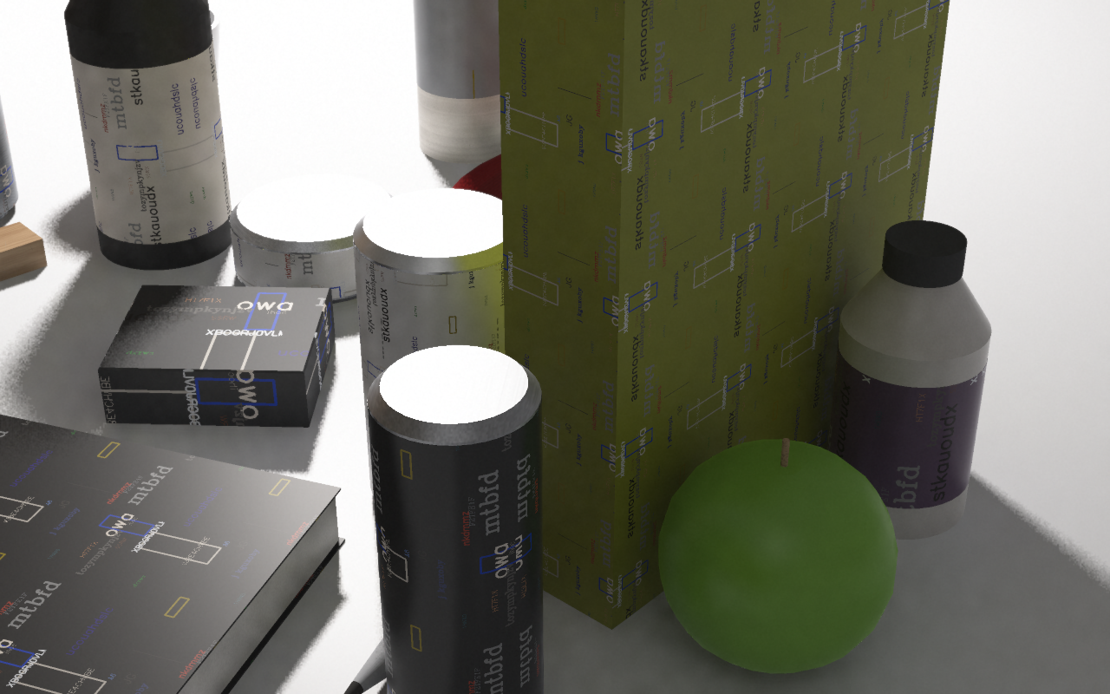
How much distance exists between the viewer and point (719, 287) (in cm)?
58.7

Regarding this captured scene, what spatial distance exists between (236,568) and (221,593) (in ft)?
0.048

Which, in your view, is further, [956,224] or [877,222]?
[956,224]

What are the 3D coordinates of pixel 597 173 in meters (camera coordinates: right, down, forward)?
(0.013, -0.055, 0.527)

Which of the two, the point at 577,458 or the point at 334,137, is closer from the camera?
the point at 577,458

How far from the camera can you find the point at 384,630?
1.791 feet

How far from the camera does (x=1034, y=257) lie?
2.844ft

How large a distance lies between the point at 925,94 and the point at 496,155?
0.365 metres

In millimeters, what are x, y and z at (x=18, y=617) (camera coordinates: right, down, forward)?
(-186, 94, 582)

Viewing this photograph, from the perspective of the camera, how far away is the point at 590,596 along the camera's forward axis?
2.016 feet

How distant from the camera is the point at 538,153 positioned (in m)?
0.542

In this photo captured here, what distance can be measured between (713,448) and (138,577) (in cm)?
21.4

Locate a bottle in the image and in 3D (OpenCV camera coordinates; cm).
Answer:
[912,379], at (13.3, 1.2, 62.4)

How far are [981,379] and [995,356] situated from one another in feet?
0.493

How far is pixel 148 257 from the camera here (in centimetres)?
85.2

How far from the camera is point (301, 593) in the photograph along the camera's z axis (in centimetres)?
63.1

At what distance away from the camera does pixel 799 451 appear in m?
0.580
